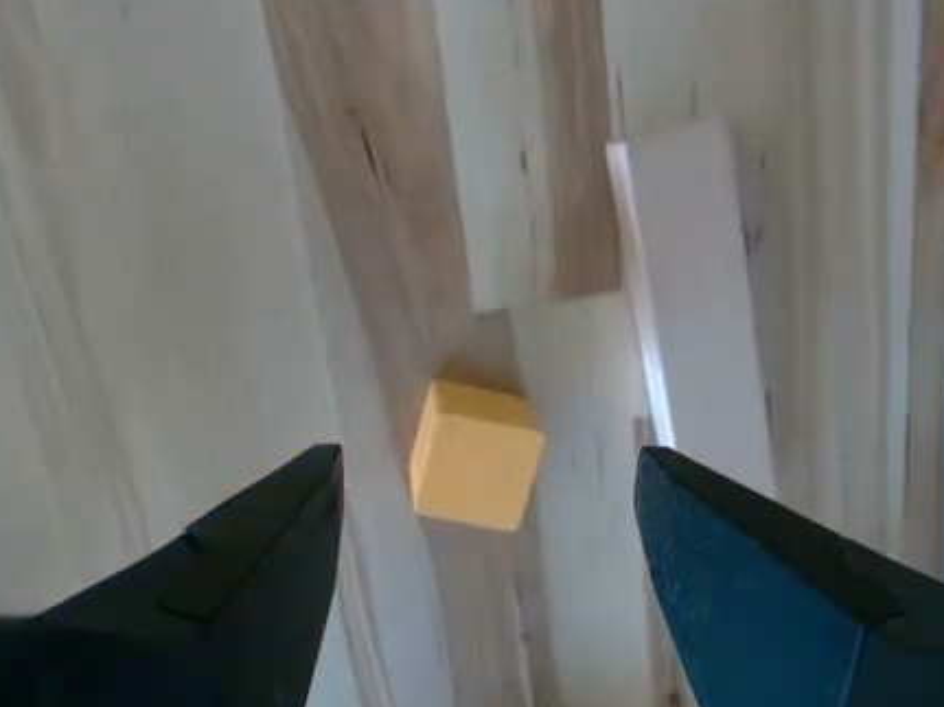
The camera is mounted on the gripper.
Sorting detections by x descending, would the long tan bar seen at (697, 287) come before or after an object sitting exactly at the image centre?
before
If paper is unrolled rightward across the image from beyond both, which of the orange cube seen at (474, 454) or the long tan bar seen at (697, 287) vanishes under it first?
the orange cube
